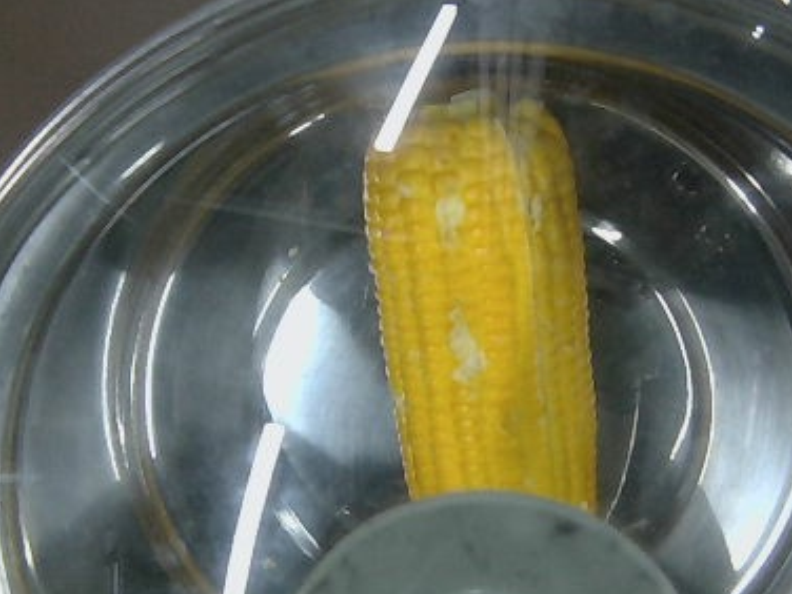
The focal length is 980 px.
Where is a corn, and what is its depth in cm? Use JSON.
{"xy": [470, 203], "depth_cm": 21.8}
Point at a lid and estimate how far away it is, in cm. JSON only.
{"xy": [146, 409], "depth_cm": 26.2}
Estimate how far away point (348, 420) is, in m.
0.290
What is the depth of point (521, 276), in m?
0.222
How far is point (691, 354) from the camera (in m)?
0.279
